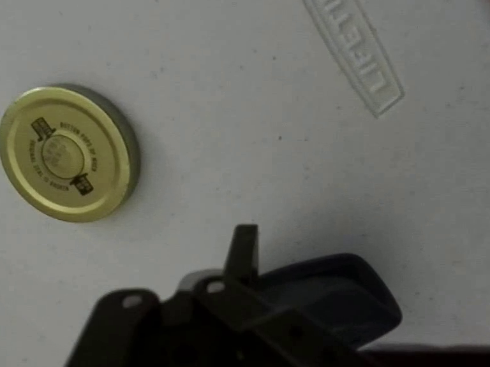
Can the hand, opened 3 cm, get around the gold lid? Nope
